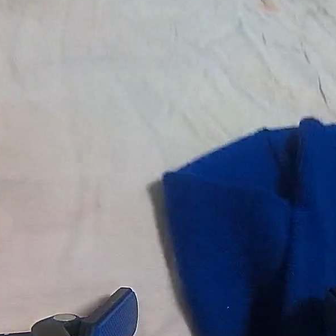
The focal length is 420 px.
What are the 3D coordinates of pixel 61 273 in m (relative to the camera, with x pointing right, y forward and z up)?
(-0.042, 0.154, -0.040)

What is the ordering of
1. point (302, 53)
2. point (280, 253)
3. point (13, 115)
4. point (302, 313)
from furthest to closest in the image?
point (302, 53) → point (13, 115) → point (280, 253) → point (302, 313)

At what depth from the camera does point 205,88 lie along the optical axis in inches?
9.45

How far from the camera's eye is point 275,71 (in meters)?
0.270

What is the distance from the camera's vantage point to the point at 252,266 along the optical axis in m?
0.165

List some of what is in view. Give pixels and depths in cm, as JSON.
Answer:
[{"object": "peach blanket", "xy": [12, 75], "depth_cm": 21.2}]

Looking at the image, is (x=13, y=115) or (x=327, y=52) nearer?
(x=13, y=115)

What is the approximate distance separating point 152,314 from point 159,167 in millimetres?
71

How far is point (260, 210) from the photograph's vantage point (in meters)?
0.177

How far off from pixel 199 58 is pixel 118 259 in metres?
0.146

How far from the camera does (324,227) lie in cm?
17.8

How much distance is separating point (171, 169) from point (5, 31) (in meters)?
0.137

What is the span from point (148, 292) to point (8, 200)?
0.229 ft

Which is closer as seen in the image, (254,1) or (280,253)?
(280,253)

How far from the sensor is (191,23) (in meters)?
0.280

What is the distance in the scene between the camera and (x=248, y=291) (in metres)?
0.160

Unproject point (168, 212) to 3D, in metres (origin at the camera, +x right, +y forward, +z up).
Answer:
(0.000, 0.178, -0.019)

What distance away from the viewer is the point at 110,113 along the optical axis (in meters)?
0.211
